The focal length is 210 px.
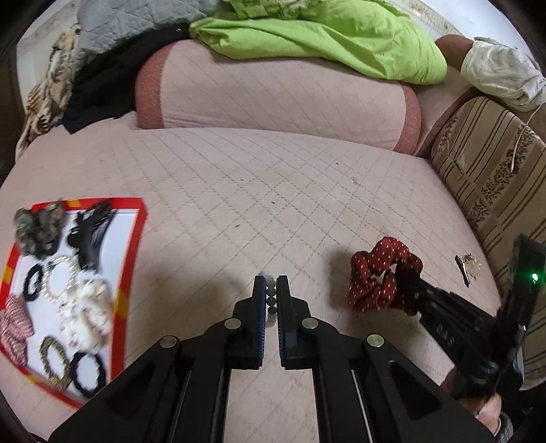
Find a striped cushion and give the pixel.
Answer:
(488, 177)

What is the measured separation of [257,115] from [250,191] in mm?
238

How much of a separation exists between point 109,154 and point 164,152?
0.455ft

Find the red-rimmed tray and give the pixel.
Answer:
(135, 234)

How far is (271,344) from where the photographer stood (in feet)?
0.610

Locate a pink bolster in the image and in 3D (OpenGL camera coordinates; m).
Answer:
(273, 99), at (0.003, 0.286, -0.401)

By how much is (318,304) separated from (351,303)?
0.134 feet

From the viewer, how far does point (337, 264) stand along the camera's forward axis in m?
0.252

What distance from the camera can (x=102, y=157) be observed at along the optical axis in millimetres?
310

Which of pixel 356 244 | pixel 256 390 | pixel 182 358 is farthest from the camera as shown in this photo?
pixel 356 244

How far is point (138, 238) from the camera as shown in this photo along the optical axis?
0.718ft

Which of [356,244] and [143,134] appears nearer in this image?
[356,244]

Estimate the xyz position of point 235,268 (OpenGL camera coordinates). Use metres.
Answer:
(-0.040, -0.043, -0.230)

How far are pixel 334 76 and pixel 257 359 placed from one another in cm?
53.1

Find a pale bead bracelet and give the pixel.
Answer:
[271,296]

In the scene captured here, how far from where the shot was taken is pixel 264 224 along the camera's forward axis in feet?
0.889

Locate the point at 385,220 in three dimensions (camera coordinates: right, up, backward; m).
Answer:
(0.185, 0.014, -0.309)

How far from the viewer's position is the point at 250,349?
68 mm

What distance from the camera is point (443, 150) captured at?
0.433m

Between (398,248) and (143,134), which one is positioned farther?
(143,134)

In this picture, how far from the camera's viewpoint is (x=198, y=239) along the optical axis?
243 mm
